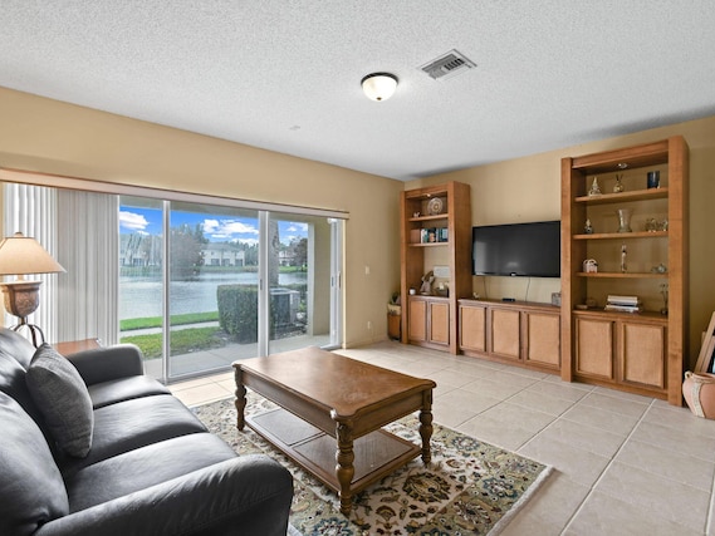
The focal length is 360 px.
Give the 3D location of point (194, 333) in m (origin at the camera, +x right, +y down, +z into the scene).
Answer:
(-1.84, 0.73, 4.01)

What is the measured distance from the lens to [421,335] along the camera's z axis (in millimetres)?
5506

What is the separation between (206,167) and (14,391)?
2.92 meters

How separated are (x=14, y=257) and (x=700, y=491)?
4.39 m

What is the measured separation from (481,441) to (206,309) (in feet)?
10.0

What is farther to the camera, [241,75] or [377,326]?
[377,326]

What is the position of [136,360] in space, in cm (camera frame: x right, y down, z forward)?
(-158, 66, 252)

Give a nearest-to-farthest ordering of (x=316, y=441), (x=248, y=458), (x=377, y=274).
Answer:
(x=248, y=458), (x=316, y=441), (x=377, y=274)

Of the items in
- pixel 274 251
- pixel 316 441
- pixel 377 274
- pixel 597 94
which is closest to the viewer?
pixel 316 441

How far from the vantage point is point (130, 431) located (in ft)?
5.52

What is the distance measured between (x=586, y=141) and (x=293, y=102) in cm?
336

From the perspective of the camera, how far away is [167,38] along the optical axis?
85.9 inches

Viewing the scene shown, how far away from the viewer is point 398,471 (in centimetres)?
225

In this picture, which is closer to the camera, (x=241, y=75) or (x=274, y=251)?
(x=241, y=75)

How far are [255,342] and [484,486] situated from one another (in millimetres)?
3121

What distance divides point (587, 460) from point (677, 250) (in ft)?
7.17

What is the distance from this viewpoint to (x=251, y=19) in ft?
6.70

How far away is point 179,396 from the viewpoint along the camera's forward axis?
339 cm

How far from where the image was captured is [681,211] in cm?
341

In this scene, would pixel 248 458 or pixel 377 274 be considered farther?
pixel 377 274

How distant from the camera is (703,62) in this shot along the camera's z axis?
2.63 meters

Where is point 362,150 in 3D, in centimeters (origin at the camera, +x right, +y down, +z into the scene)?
(5, -146, 451)

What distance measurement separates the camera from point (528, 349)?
14.5 ft
